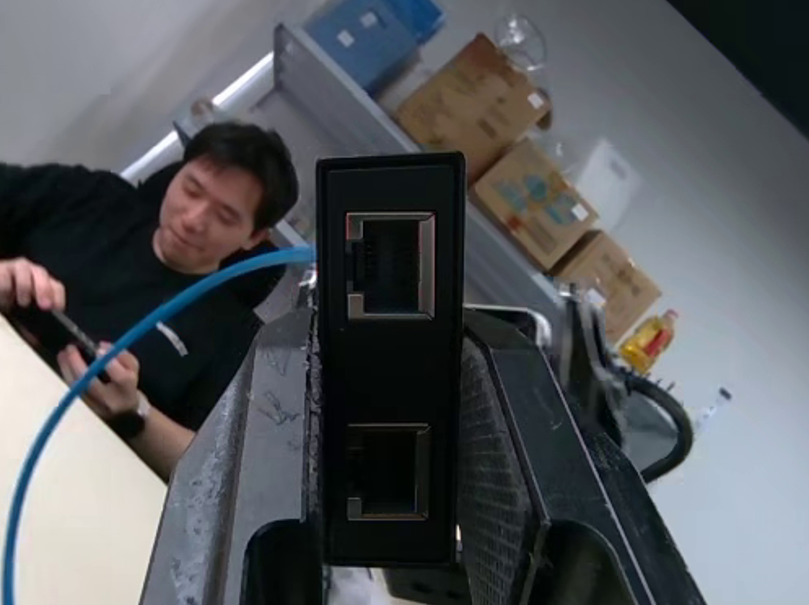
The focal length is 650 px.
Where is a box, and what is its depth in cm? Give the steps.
Position in the image: (388, 356)
Endpoints: (390, 156), (390, 565)
Span in the image = 565 − 156 = 409 px
Physical span ≈ 5.7 cm
Distance = focal length × physical span ÷ span in the image = 650 × 5.7 ÷ 409 = 9.1 cm
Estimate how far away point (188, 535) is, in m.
0.060
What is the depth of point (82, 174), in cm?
106.4
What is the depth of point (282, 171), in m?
1.014
